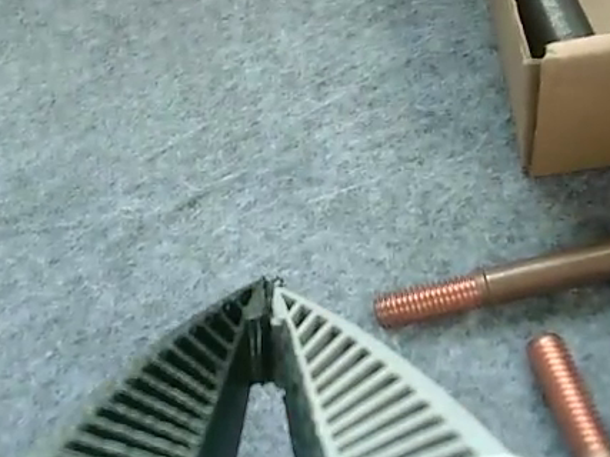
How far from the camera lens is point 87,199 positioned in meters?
0.225

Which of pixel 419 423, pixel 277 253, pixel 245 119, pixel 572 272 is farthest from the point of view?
pixel 245 119

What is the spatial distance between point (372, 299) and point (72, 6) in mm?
190

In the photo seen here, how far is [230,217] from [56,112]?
9.4 centimetres

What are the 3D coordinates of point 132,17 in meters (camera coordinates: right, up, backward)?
(-0.070, 0.086, -0.259)

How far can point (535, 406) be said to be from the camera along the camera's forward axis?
0.157 m

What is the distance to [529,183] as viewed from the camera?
18.1 cm

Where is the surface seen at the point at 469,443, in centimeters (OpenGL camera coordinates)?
(2.1, -2.8, -8.5)

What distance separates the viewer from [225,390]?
10.2 cm

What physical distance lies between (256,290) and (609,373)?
0.089 metres

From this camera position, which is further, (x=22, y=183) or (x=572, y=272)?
(x=22, y=183)

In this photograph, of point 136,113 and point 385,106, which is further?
point 136,113

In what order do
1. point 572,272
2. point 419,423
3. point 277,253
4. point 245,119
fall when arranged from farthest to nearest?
point 245,119 > point 277,253 > point 572,272 > point 419,423

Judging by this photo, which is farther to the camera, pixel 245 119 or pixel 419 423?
pixel 245 119

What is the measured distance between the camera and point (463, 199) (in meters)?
0.184

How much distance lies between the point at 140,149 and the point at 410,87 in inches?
3.79

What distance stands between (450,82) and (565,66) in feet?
0.222

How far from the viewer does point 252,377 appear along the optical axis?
0.120 meters

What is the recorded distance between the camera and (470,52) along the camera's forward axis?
205 mm

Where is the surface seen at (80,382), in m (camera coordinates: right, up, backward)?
(-0.067, -0.045, -0.195)

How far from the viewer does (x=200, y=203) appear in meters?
0.210

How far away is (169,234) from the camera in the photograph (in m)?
0.208

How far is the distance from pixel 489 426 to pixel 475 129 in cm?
8.5
